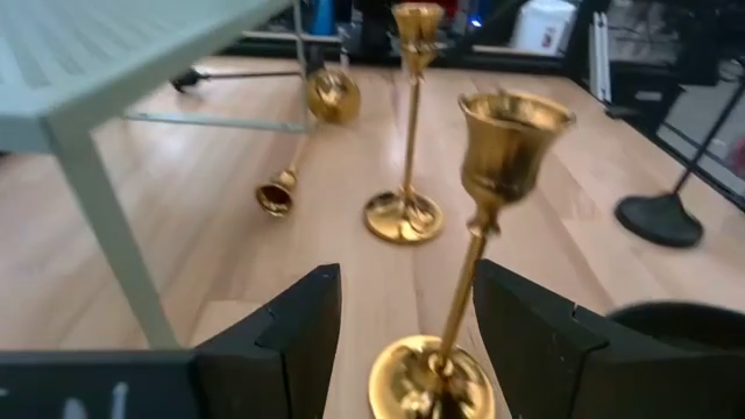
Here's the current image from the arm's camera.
Say whether the gold holder located at x=431, y=383 is less than 7 inches from the pincer tips. Write 1 for yes and 0 for no. -> 1
